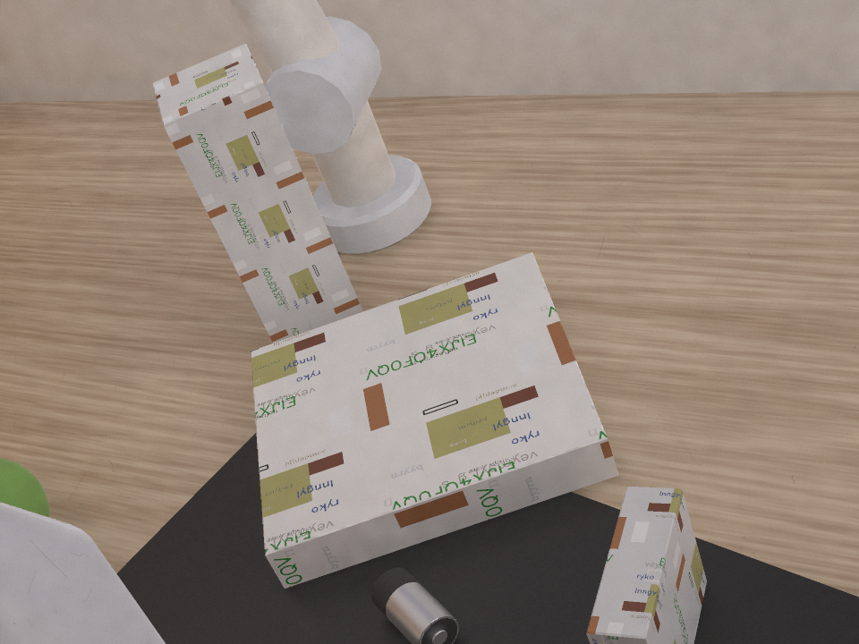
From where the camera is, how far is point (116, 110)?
4.525ft

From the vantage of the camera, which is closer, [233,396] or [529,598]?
[529,598]

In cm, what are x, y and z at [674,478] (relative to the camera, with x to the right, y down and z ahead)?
(14.2, 9.0, 75.0)

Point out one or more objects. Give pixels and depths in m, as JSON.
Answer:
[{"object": "box", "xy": [650, 573], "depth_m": 0.606}]

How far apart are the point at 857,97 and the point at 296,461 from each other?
20.20 inches

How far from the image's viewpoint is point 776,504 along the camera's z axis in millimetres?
713

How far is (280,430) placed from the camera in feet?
2.741

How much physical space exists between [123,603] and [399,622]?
0.236 metres

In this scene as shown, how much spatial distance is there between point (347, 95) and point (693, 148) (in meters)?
0.271

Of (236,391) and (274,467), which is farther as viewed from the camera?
(236,391)

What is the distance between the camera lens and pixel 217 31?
4.127 ft

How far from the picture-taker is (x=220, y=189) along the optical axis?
866 millimetres

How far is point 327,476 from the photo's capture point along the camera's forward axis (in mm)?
789

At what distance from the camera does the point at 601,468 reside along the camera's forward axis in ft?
2.478

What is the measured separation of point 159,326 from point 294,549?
0.339 m

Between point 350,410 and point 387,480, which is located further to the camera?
point 350,410

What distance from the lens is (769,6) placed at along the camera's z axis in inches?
38.40

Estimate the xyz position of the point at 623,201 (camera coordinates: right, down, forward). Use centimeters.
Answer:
(14.5, -9.0, 97.3)
